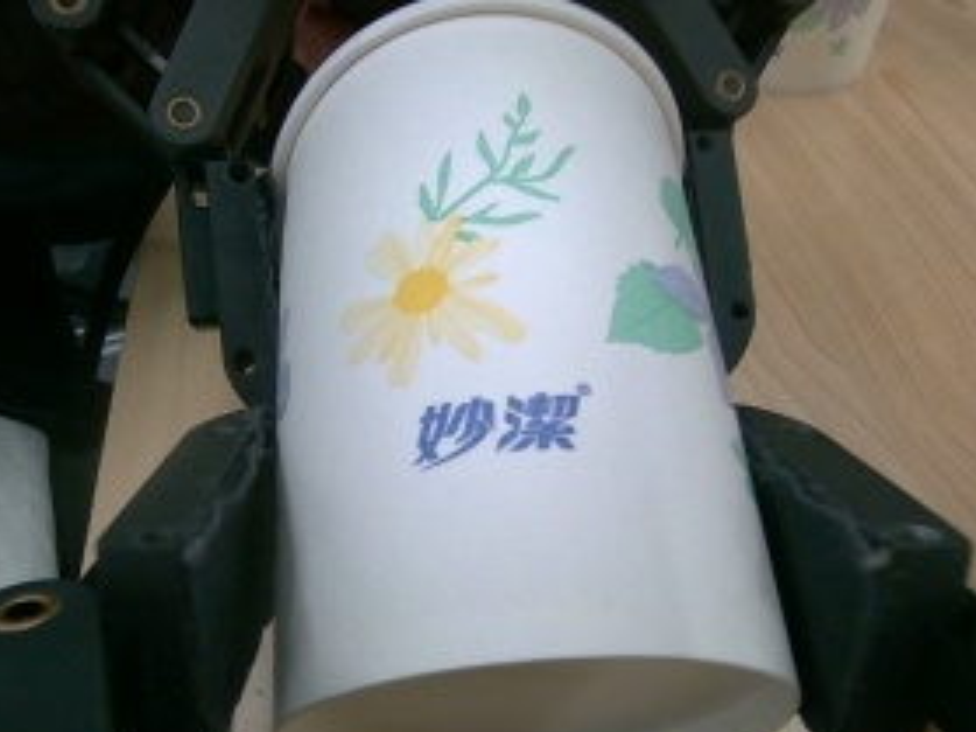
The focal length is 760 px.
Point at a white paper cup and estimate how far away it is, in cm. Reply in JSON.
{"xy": [533, 646], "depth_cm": 6.3}
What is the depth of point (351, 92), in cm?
9.6
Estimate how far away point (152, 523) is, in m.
0.07
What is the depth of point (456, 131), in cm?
8.7
